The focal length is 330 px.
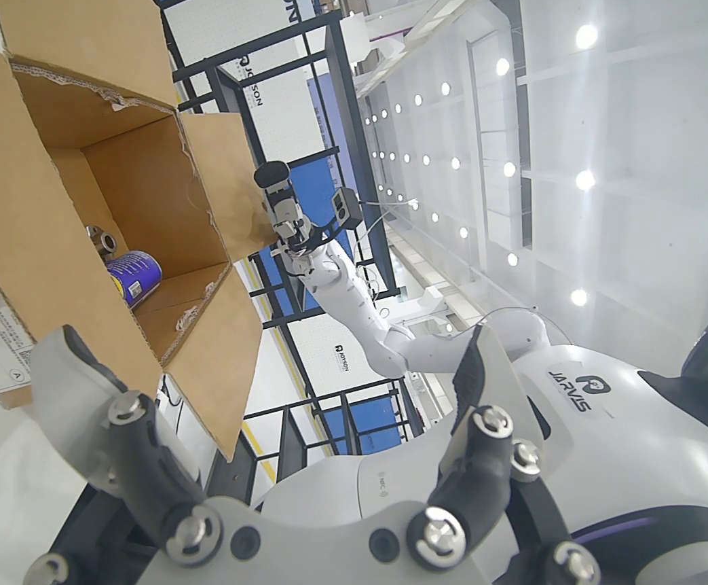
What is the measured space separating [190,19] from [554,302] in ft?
19.655

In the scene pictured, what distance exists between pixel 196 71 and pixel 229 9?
2.355 metres

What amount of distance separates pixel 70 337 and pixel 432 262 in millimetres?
7447

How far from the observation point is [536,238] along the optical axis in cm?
552.9

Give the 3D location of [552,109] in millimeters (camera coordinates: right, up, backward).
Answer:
(2724, 2511, -4766)

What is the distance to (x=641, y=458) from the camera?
1.033 feet

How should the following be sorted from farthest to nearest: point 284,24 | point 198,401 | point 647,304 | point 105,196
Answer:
point 647,304, point 284,24, point 105,196, point 198,401

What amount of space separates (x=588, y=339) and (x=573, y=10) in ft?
14.594

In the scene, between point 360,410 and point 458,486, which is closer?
point 458,486

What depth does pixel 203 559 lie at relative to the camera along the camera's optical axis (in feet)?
0.165

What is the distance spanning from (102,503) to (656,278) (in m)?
5.797

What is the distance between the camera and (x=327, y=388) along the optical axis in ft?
12.382

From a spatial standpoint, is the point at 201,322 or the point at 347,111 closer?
the point at 201,322

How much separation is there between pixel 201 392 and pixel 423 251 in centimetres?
736.8

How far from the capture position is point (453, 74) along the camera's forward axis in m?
5.595

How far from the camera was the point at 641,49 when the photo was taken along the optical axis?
12.156 ft

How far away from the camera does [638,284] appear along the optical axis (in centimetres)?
454.2

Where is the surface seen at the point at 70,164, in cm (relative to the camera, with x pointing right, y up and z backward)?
(-38.7, 18.0, -40.2)

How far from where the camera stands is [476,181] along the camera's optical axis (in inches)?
234.15

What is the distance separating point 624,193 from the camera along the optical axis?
4.364 m

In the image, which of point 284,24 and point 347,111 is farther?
point 284,24

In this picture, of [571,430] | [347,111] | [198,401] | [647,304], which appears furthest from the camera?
[647,304]

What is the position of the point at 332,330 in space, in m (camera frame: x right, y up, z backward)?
(-0.234, -0.408, -3.486)
